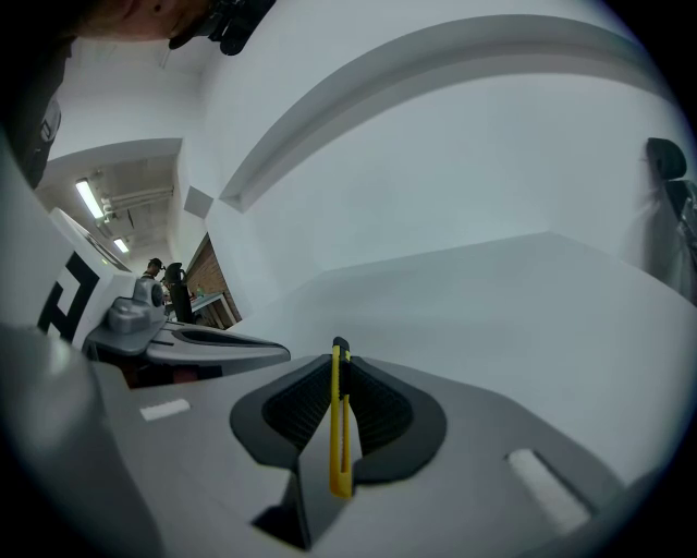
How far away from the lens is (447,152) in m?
0.41

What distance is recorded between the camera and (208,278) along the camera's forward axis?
2143mm

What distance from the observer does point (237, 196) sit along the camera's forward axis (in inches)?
40.34

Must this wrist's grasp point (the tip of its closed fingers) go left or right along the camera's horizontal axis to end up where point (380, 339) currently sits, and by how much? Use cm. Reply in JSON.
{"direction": "right", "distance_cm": 5.9}

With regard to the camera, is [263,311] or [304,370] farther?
[263,311]

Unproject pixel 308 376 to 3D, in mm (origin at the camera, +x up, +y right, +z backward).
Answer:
(-54, -21, -79)

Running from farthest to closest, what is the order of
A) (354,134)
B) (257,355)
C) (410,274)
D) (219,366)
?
(354,134)
(410,274)
(257,355)
(219,366)

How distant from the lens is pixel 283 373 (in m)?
0.08

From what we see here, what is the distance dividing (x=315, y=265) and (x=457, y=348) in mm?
789

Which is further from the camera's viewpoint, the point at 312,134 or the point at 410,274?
the point at 312,134

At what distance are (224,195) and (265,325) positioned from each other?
41.89 inches

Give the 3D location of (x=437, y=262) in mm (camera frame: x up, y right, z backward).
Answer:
(41, 268, -452)

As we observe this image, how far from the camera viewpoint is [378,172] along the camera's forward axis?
0.55 m

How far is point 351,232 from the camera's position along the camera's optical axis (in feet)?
2.31

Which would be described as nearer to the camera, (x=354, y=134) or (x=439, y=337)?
(x=439, y=337)

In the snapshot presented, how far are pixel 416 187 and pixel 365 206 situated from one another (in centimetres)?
20.9

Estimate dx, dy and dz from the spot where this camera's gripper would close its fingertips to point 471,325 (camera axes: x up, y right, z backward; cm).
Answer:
(-1.6, 18.0, -8.7)

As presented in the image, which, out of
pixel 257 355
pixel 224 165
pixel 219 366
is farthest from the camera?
pixel 224 165

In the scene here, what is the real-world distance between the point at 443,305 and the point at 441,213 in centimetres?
39.7

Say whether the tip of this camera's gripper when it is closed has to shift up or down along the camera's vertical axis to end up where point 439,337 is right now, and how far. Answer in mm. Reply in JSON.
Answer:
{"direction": "down", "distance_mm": 31}

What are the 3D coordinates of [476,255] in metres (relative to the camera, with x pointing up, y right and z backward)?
(0.057, 0.363, -0.391)

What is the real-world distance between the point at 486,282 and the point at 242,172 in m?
1.19

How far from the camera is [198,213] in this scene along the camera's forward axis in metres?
1.04

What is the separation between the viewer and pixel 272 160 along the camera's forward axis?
0.76 meters

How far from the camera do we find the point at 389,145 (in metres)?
0.49

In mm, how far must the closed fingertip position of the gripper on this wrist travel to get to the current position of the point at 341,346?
14

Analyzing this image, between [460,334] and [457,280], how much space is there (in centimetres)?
16.6
